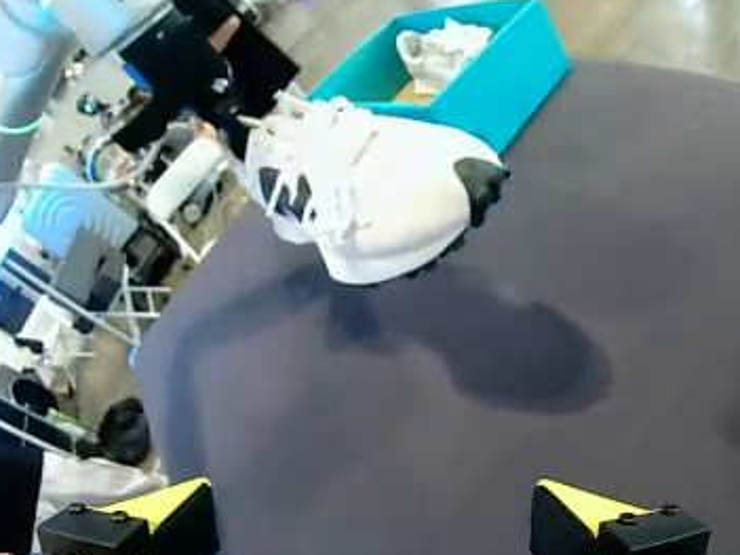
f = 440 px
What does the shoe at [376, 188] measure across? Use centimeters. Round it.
Just about 11 cm.
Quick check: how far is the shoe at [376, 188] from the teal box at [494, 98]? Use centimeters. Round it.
40 cm
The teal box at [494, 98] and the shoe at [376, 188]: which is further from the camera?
I think the teal box.
